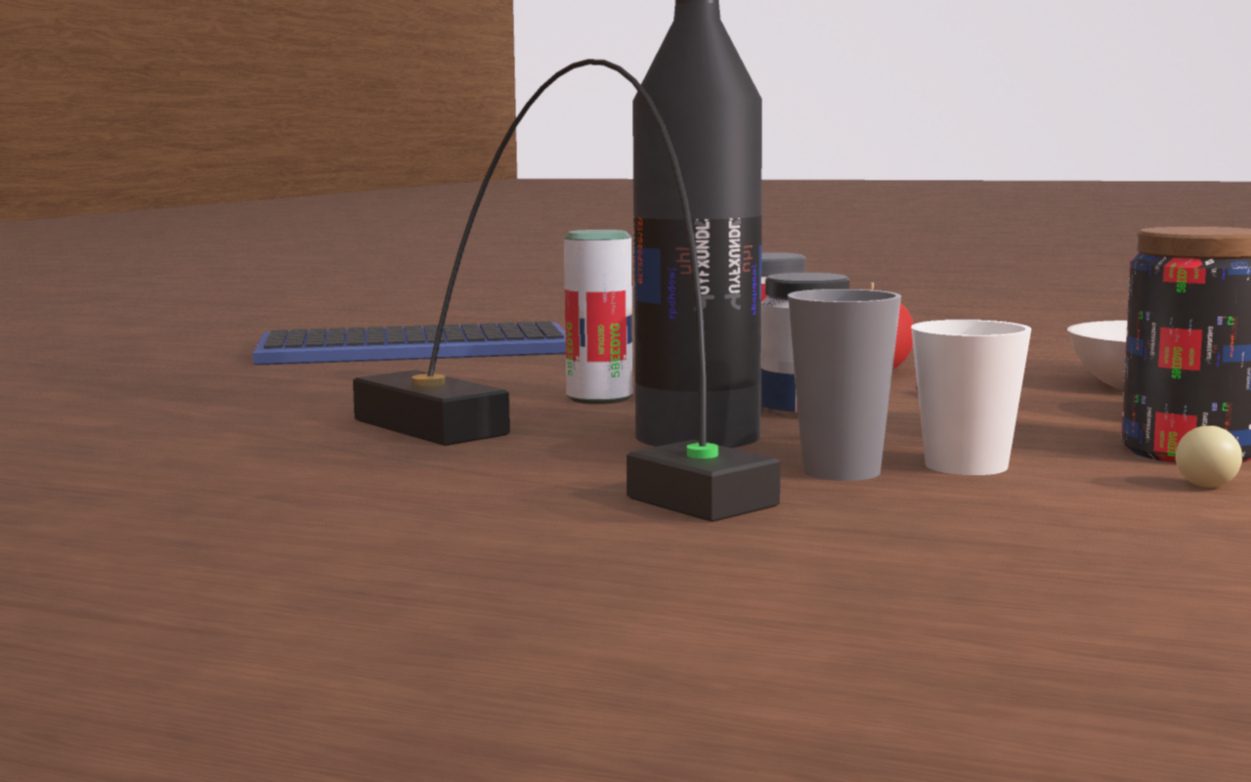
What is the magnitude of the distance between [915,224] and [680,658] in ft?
8.68

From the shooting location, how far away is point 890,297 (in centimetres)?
91.6

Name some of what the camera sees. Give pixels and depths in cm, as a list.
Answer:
- can (598,316): 114.4 cm
- keyboard (409,342): 139.6 cm

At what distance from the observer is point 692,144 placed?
0.96m

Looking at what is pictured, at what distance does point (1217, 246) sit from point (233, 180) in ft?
12.53

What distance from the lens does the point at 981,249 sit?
2509mm

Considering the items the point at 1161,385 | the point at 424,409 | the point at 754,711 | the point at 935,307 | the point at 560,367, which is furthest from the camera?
the point at 935,307

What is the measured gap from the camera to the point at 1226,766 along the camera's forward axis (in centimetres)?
50.0

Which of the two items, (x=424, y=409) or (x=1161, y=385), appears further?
(x=424, y=409)

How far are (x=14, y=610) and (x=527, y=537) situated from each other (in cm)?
25.5

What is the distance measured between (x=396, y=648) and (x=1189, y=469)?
1.638 feet

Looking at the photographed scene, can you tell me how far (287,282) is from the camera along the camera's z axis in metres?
2.10

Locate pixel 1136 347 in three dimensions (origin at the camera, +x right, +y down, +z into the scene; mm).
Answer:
(330, -28, 950)

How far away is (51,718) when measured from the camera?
0.55 m

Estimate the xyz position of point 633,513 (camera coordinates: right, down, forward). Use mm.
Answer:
(5, 69, 834)

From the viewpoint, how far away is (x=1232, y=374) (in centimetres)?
91.9

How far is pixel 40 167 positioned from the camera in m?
3.65

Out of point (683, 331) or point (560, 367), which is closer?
point (683, 331)
